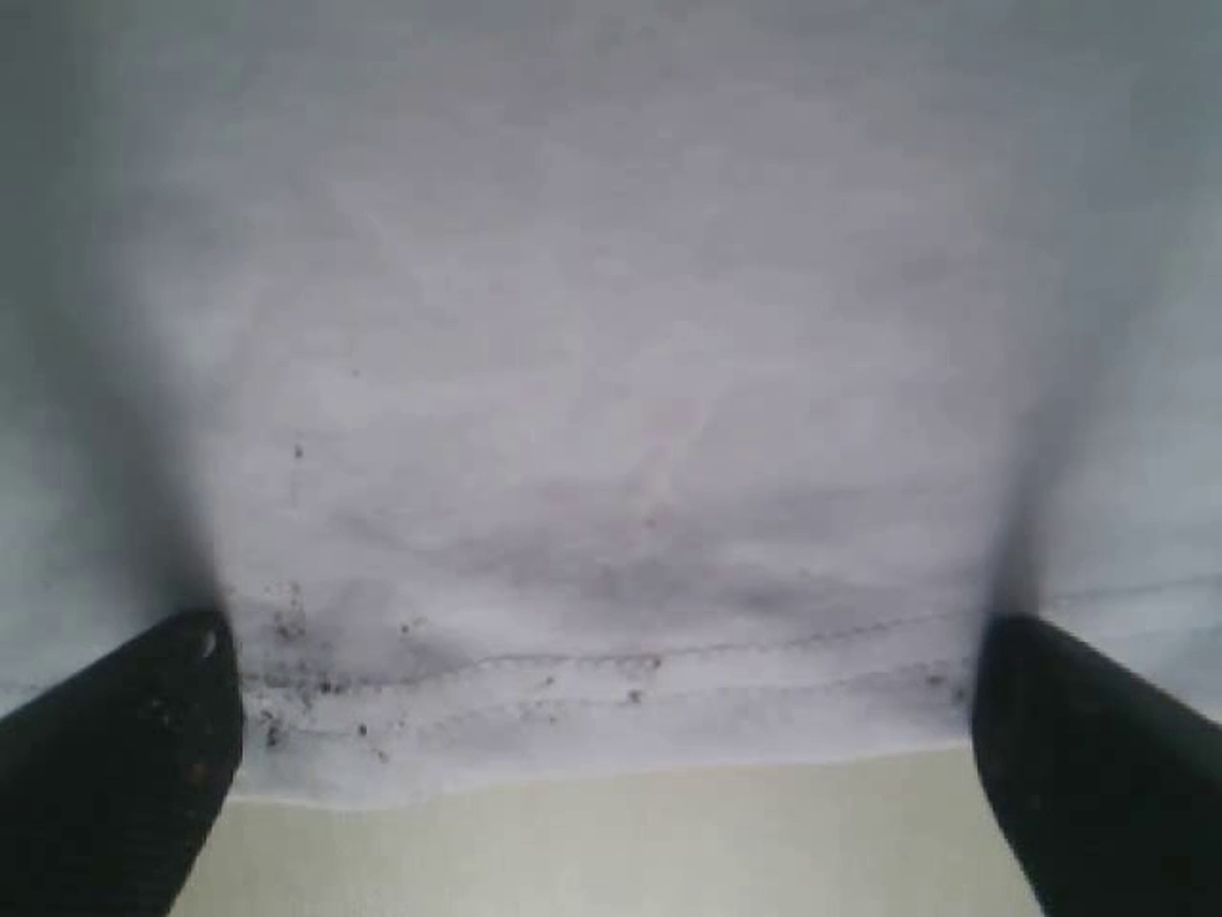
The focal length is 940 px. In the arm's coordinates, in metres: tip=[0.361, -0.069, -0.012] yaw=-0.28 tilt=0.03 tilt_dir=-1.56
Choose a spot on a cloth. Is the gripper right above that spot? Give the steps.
Cloth: at (583, 363)
Spot straight below the gripper: (603, 665)
Offset right in the picture ≈ -0.004 m
Offset up in the picture ≈ 0.039 m
Picture right, in the arm's axes = (cos(yaw), sin(yaw)) = (cos(-0.28), sin(-0.28)) = (0.961, -0.276)
Picture up, in the arm's axes = (-sin(yaw), cos(yaw)) = (0.276, 0.961)
Move = offset right × picture right + offset up × picture up = -0.004 × (0.961, -0.276) + 0.039 × (0.276, 0.961) = (0.007, 0.039) m
Target = tip + move = (0.361, -0.069) + (0.007, 0.039) = (0.368, -0.030) m
Distance to move = √(0.007² + 0.039²) = 0.040 m
Lined up (within 0.02 m)? 0.040 ≥ 0.02, so no
